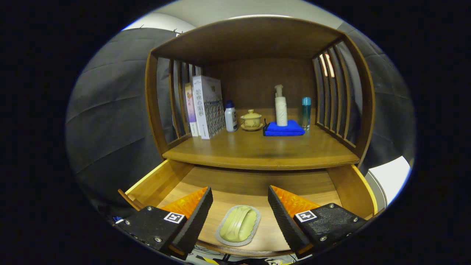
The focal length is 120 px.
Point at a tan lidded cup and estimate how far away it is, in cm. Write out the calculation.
Location: (252, 119)
Edges: (239, 121), (261, 119)
Size in the image = √((261 - 239)² + (121 - 119)²) = 22 px
True size ≈ 8.2 cm
Distance from the camera = focal length · true size / size in the image = 120 · 8.2 / 22 = 44.7 cm
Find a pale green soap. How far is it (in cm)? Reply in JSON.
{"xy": [240, 224], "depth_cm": 15.4}
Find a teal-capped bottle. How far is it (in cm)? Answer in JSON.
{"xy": [306, 112], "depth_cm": 39.1}
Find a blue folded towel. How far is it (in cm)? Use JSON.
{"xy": [284, 128], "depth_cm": 38.1}
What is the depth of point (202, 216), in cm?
9.0
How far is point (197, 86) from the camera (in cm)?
34.1
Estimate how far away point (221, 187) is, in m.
0.313
